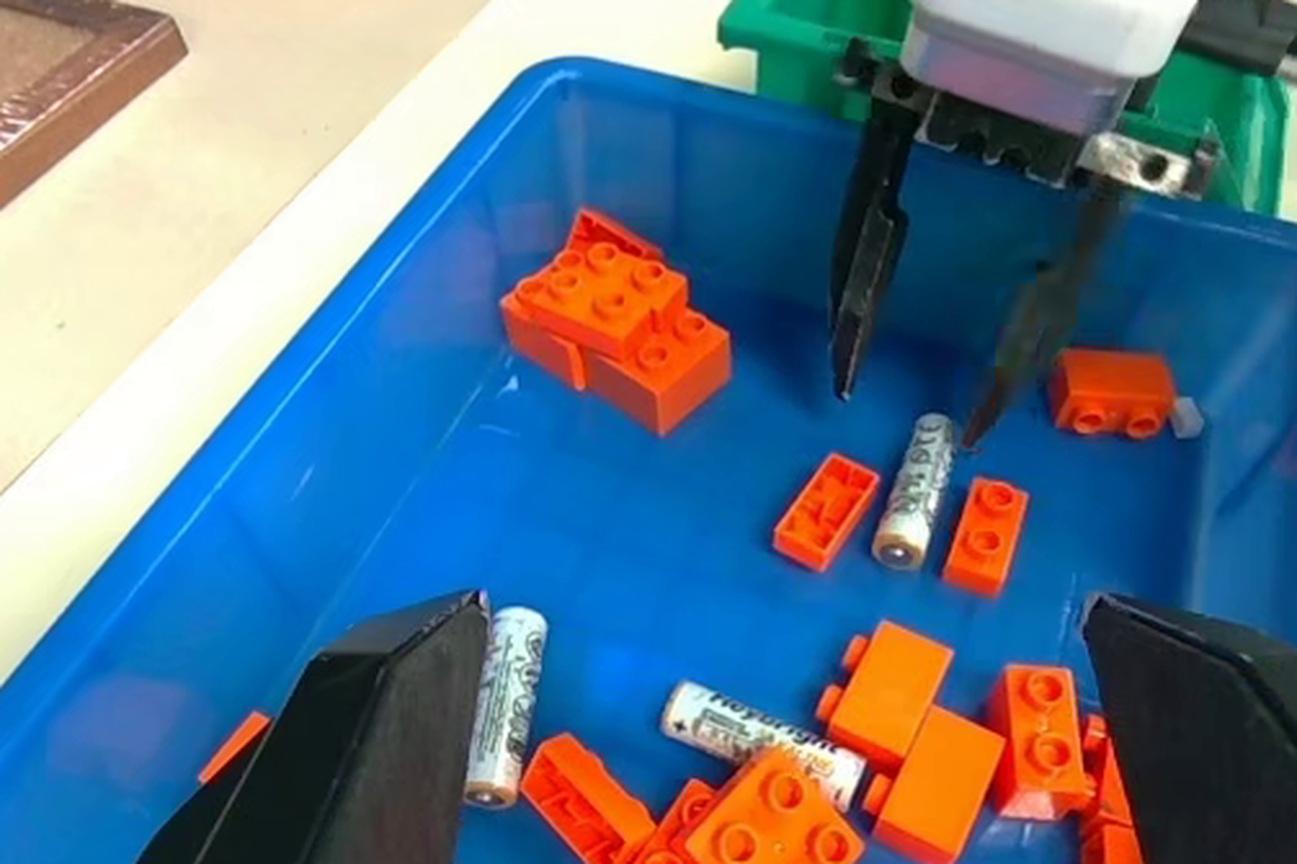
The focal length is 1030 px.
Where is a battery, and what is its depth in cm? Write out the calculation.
Position in the image: (710, 720)
Opposite edges: (669, 704), (856, 784)
Size in pixels = √((856 - 669)² + (784 - 704)²) = 203 px
True size ≈ 4.5 cm
Distance = focal length × true size / size in pixels = 1030 × 4.5 / 203 = 22.8 cm
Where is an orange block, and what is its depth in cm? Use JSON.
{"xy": [571, 790], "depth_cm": 22.4}
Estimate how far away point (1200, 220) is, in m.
0.261
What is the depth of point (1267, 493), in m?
0.240
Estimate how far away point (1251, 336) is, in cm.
27.5
